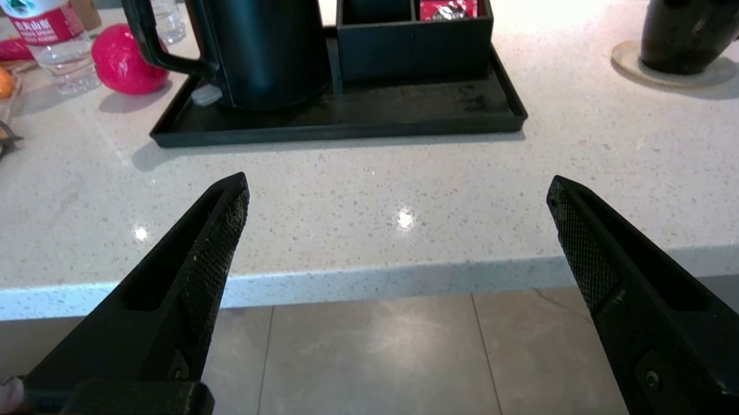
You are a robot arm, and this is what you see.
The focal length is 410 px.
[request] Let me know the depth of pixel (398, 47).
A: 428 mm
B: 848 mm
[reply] A
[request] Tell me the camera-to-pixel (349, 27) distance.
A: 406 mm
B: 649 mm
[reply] A
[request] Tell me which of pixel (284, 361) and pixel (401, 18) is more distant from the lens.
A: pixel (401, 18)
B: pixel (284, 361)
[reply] B
